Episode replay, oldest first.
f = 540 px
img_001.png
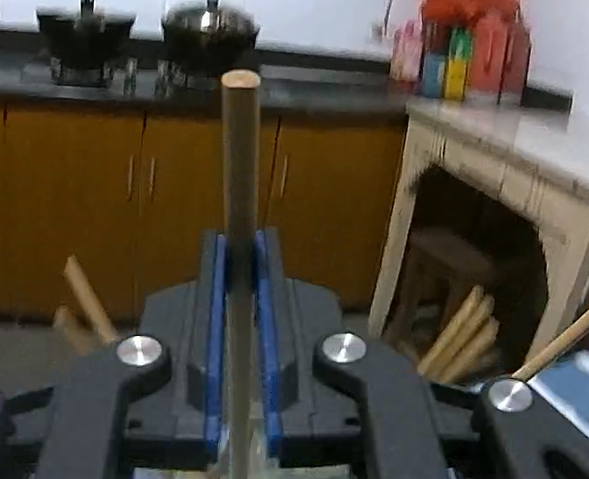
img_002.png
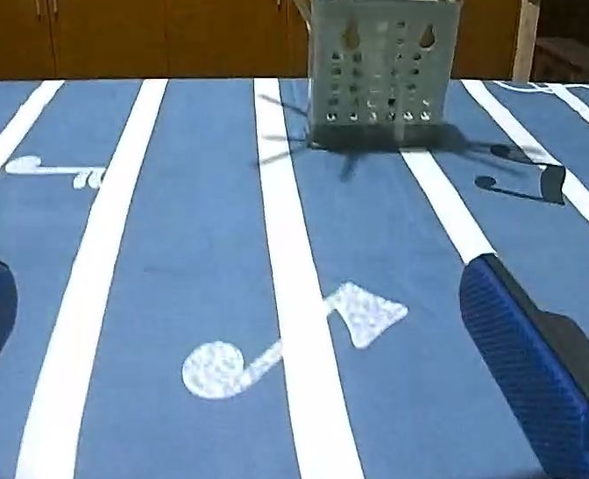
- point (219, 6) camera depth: 1.49 m.
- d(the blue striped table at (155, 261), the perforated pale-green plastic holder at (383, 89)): 0.25 m.
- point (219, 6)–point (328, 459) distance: 1.50 m.
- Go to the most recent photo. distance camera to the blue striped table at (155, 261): 0.35 m.
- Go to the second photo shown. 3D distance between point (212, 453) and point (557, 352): 0.19 m.
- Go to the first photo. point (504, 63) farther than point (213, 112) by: 0.51 m.
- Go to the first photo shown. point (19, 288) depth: 1.44 m.
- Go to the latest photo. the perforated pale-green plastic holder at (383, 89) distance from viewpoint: 0.46 m.
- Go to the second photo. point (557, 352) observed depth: 0.09 m.
